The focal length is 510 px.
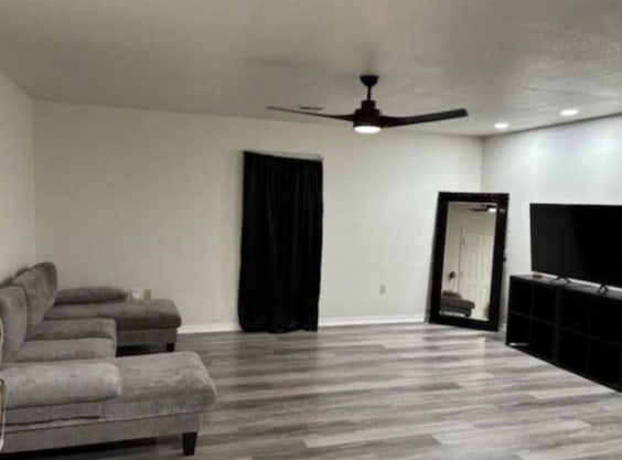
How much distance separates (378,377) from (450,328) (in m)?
2.24

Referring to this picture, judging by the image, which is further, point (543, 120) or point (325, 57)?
point (543, 120)

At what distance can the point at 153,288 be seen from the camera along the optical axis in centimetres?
565

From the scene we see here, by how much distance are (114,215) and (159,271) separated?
0.77 metres

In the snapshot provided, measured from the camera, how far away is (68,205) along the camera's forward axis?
5349 millimetres

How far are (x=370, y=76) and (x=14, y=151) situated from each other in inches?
125

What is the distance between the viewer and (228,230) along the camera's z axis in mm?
5874

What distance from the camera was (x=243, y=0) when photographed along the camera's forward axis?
241 cm

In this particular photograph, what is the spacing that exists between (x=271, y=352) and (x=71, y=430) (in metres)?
2.55

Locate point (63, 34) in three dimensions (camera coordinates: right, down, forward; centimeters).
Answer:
(-145, -115, 304)

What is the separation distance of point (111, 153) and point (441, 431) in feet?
13.8

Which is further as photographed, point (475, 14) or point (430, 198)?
point (430, 198)

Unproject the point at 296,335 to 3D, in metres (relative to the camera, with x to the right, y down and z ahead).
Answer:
(-0.17, 1.21, 5.79)

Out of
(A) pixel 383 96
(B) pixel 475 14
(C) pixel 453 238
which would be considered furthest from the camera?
(C) pixel 453 238

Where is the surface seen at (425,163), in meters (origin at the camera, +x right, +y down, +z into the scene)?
(1.47, -0.85, 6.56)

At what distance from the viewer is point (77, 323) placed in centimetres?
417

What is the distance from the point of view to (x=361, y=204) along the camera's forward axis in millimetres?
6337

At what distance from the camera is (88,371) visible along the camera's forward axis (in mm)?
2717

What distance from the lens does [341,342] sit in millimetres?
5537

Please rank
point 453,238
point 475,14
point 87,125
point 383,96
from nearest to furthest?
point 475,14 → point 383,96 → point 87,125 → point 453,238

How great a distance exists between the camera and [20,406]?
8.42 feet

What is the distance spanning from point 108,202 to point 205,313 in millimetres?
1620

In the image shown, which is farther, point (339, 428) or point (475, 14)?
point (339, 428)
